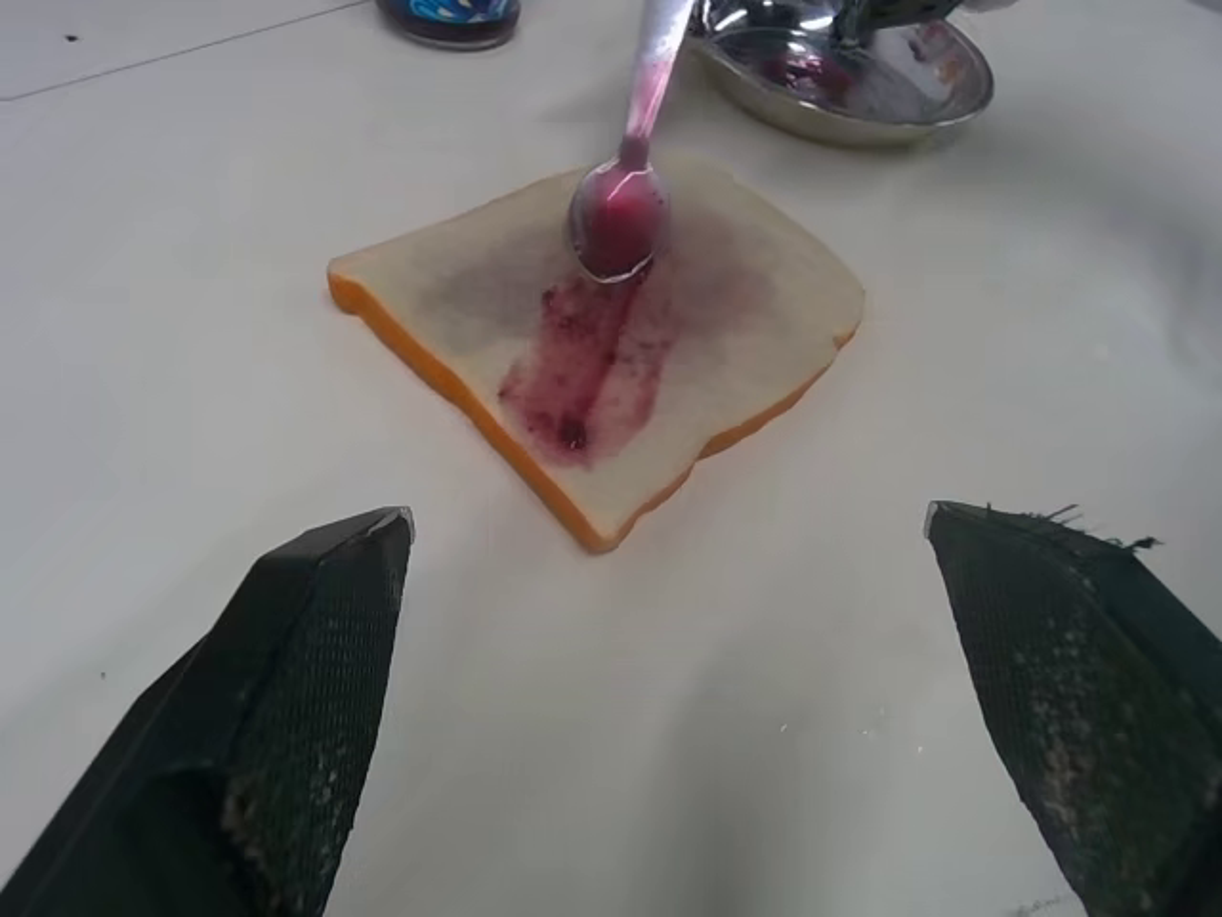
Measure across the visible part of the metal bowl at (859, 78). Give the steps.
Real size ≈ 12.5 cm
Edge pixels: (697, 53), (990, 98)
Apparent size = sqrt((990 - 697)^2 + (98 - 53)^2) = 296 px
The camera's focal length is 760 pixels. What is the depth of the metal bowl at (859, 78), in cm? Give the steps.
Depth = focal length * real size / apparent size = 760 * 12.5 / 296 = 32.1 cm
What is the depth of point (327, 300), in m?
0.203
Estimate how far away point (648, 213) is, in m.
0.203
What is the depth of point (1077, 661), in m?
0.071
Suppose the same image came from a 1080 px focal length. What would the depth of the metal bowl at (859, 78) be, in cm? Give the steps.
Depth = focal length * real size / apparent size = 1080 * 12.5 / 296 = 45.6 cm
